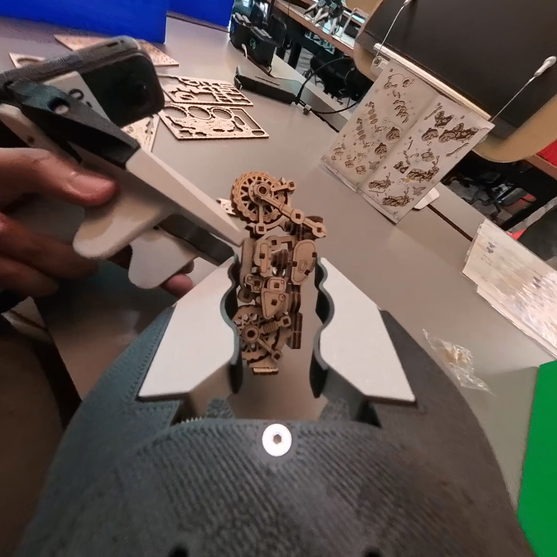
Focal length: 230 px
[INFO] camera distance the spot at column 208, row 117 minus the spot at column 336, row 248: 8.1 centimeters
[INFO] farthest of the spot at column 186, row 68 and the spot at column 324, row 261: The spot at column 186, row 68
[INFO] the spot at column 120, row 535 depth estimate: 3.8 centimeters
